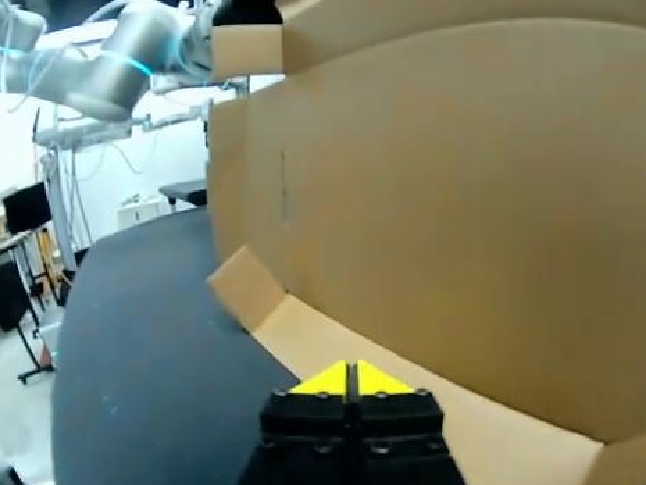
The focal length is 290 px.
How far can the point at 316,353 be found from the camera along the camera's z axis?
152 millimetres

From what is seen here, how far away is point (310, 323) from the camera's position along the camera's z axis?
0.17 m

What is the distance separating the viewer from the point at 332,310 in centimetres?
16.7

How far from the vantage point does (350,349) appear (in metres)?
0.15

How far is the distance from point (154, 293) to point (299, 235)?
167 mm

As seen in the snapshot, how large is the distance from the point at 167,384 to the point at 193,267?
18.4cm

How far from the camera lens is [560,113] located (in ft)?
0.19

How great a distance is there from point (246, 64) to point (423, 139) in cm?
11.8

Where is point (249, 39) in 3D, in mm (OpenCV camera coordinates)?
(-48, -123, 142)

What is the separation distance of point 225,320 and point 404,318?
0.423 ft

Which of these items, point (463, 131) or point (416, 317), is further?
point (416, 317)

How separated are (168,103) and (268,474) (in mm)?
2471

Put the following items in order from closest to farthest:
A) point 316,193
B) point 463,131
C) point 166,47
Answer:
point 463,131
point 316,193
point 166,47

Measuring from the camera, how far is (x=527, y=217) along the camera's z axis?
75mm

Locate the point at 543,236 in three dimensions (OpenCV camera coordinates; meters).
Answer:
(0.068, -0.002, 0.072)

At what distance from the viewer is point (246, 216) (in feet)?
0.72

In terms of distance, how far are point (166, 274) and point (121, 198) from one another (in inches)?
108.01

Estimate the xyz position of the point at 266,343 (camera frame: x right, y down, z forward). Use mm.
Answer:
(-35, 61, 168)

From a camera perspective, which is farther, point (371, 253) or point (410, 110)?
point (371, 253)

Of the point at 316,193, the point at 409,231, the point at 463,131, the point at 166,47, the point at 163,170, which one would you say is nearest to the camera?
the point at 463,131

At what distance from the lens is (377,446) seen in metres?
0.06

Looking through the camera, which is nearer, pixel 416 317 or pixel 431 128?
pixel 431 128

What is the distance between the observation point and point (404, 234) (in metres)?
0.12
